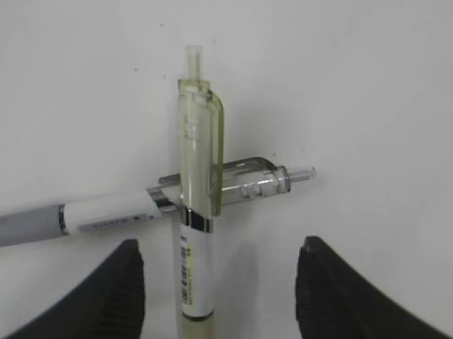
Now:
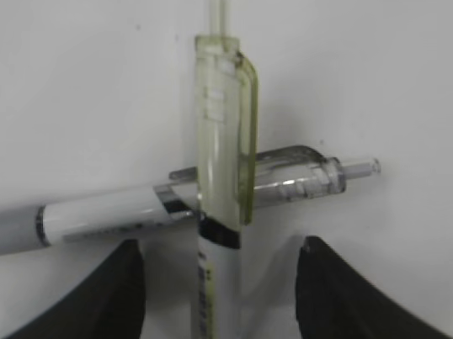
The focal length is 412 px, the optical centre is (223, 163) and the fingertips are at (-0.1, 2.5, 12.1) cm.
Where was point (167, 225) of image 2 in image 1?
[157, 217]
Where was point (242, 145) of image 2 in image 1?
[213, 157]
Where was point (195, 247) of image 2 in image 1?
[178, 232]
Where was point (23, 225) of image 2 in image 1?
[48, 218]
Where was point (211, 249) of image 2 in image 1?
[190, 233]
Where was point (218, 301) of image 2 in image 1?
[196, 272]
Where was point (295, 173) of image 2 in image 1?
[253, 178]
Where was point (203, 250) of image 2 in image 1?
[184, 234]
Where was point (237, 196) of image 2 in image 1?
[209, 195]
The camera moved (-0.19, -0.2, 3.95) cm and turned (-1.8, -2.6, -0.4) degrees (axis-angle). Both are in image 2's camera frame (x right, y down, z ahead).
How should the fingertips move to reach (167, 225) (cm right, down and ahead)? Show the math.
Match in image 1: (157, 217)
Lens distortion: small
With the camera's turn undone = (157, 217) rotated by (1.8, 2.6, 0.4) degrees = (176, 203)
Shift in y = 203 - 225 = -22 px
Pixels from centre = 203 - 163 = 40 px
Depth = (focal length * move down - pixels from centre * move ahead) / shift = (412 * (-0.2) - 40 * 3.95) / (-22) = (-82.4 - 158) / (-22) = -240.4 / (-22) = 10.9 cm
Right of the camera = (x - centre x) * depth / focal length = (167 - 223) * 10.9 / 412 = -1.5 cm
Down from the camera = (y - centre y) * depth / focal length = (225 - 163) * 10.9 / 412 = 1.6 cm
From the fingertips = (right, down, depth) - fingertips = (-1.5, 1.6, 10.9) - (-0.1, 2.5, 12.1) = (-1.4, -0.9, -1.2) cm
If I closed now, would that point be between the fingertips? maybe
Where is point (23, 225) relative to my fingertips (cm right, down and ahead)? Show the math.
Match in image 1: (48, 218)
Lens distortion: small
With the camera's turn undone = (48, 218) rotated by (1.8, 2.6, 0.4) degrees = (70, 203)
Shift in x = 70 - 23 = 47 px
Pixels from centre = 70 - 223 = -153 px
Depth = (focal length * move right - pixels from centre * move ahead) / shift = (412 * (-0.19) - (-153) * 3.95) / 47 = (-78.28 - (-604.35)) / 47 = 526.07 / 47 = 11.2 cm
Right of the camera = (x - centre x) * depth / focal length = (23 - 223) * 11.2 / 412 = -5.4 cm
Down from the camera = (y - centre y) * depth / focal length = (225 - 163) * 11.2 / 412 = 1.7 cm
From the fingertips = (right, down, depth) - fingertips = (-5.4, 1.7, 11.2) - (-0.1, 2.5, 12.1) = (-5.3, -0.8, -0.9) cm
If I closed now, would that point be between the fingertips? no
